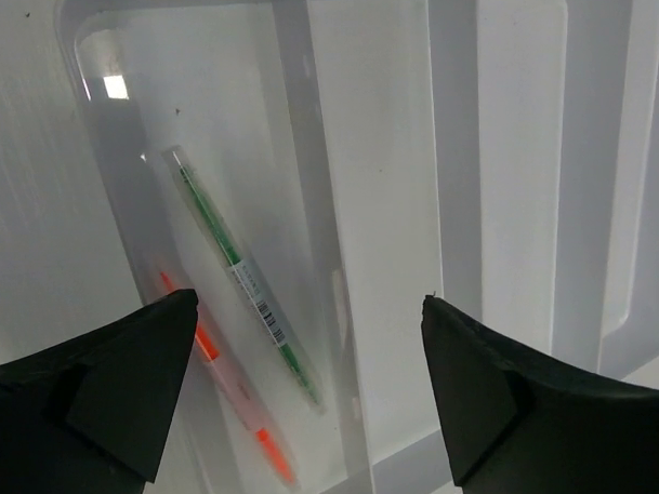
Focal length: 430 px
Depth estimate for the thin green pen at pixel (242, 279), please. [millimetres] 192 millimetres
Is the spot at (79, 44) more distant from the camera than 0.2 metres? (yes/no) no
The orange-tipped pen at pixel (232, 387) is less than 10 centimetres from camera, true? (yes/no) no
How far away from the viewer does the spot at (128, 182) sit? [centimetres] 16.0 centimetres
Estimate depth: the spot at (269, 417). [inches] 8.5 inches
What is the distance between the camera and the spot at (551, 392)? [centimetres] 6.5 centimetres
